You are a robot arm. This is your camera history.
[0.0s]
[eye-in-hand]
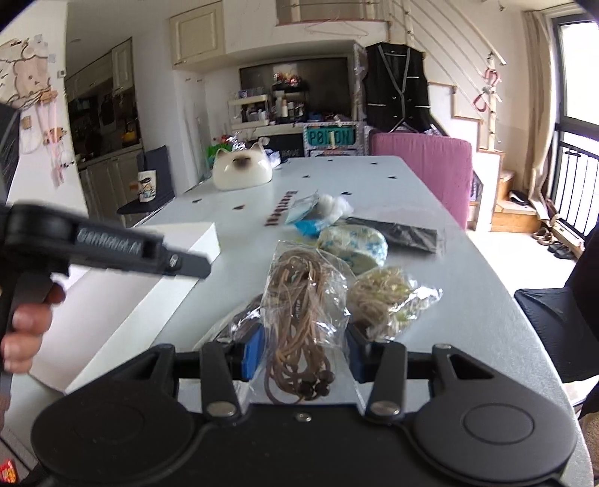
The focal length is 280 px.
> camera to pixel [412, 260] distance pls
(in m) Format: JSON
{"value_m": 0.36}
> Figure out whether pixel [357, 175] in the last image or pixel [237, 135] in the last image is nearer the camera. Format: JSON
{"value": "pixel [357, 175] in the last image"}
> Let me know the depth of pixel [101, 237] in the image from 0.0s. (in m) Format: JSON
{"value_m": 0.10}
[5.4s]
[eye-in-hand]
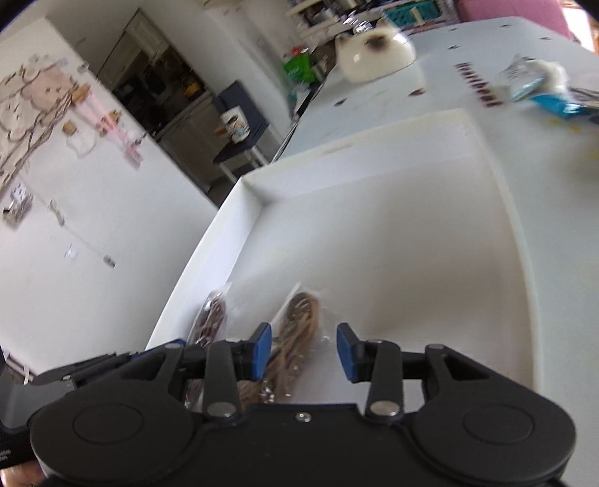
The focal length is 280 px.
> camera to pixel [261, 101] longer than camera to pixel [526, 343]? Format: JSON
{"value": true}
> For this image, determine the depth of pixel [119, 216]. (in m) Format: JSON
{"value_m": 0.96}
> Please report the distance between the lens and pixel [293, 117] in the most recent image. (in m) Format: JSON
{"value_m": 1.99}
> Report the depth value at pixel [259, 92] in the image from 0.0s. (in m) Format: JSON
{"value_m": 1.91}
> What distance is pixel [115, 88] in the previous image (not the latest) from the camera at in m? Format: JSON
{"value_m": 1.75}
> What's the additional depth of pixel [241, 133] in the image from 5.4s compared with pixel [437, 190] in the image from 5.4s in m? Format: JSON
{"value_m": 1.51}
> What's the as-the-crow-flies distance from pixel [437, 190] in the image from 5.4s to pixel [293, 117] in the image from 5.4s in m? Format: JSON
{"value_m": 2.07}
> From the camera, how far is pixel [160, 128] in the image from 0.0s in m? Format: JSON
{"value_m": 1.92}
